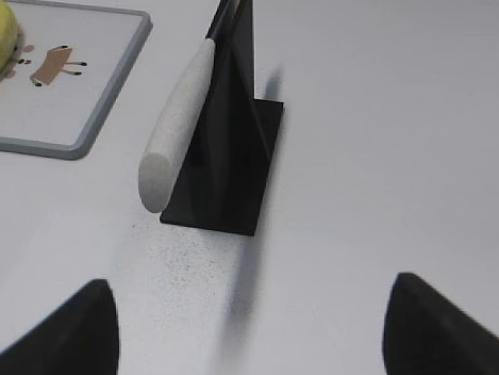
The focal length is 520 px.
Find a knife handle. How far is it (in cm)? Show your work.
Pixel: (162, 162)
Endpoints: (158, 117), (193, 130)
Size in pixels = sqrt((193 - 158)^2 + (130 - 117)^2) = 37 px
Actual size ≈ 2.1 cm
Depth = focal length * actual size / size in pixels = 520 * 2.1 / 37 = 29.5 cm
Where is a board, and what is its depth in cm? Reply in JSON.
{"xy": [46, 107], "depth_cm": 50.0}
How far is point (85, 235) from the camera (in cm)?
41.8
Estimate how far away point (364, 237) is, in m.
0.414
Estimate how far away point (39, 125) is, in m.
0.487
